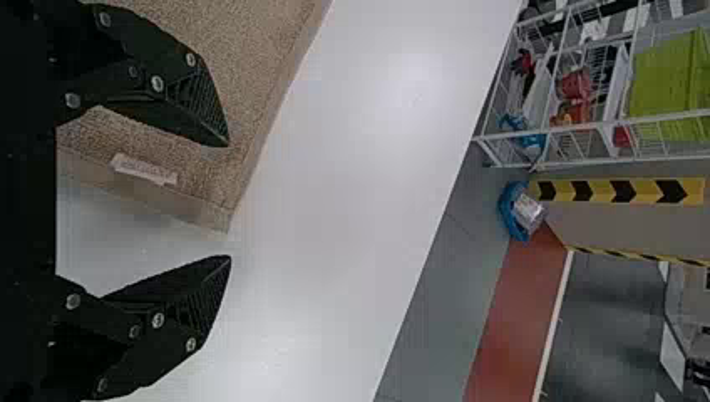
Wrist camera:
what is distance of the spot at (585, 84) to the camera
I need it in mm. Roughly 1519 millimetres
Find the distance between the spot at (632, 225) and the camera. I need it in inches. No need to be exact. Roughly 81 inches
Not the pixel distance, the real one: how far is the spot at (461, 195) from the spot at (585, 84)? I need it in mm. Roughly 698 millimetres
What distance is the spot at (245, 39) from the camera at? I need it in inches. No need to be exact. Roughly 9 inches
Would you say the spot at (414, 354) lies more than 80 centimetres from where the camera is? Yes
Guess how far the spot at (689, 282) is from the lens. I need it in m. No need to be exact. Roughly 5.33 metres
